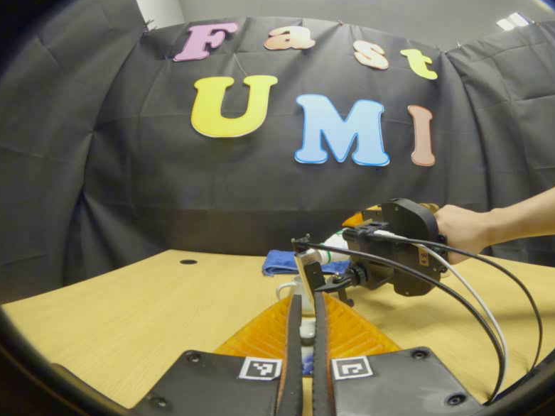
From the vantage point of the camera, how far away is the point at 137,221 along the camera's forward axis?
2.675ft

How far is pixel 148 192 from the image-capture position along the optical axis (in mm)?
800

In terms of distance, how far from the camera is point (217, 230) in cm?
82.3

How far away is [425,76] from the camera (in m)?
0.78

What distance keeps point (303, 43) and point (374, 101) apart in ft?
1.65

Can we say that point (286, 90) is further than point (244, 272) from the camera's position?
Yes

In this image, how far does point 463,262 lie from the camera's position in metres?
0.54

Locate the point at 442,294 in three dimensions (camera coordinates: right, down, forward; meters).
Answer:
(0.343, 0.218, 0.358)

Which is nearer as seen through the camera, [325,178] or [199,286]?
[199,286]

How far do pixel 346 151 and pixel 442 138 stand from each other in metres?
0.48

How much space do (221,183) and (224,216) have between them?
0.14 m

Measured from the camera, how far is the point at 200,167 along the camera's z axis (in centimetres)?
81.1

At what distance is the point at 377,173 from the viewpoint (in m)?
0.79

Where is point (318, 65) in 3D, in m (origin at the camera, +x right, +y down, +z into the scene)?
(0.166, -0.728, 0.821)

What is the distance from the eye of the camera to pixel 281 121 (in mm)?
817

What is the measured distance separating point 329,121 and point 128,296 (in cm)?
89.9

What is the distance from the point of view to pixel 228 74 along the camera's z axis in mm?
834

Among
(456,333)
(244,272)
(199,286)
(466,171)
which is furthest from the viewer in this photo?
(466,171)

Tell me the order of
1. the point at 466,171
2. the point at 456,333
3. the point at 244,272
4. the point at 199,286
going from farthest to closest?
the point at 466,171 > the point at 244,272 > the point at 199,286 > the point at 456,333

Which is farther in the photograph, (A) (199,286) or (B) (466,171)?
(B) (466,171)

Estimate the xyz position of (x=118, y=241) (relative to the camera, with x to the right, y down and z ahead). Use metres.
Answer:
(-0.690, 0.167, 0.793)

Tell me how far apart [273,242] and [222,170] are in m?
0.35

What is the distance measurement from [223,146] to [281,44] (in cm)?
67.6
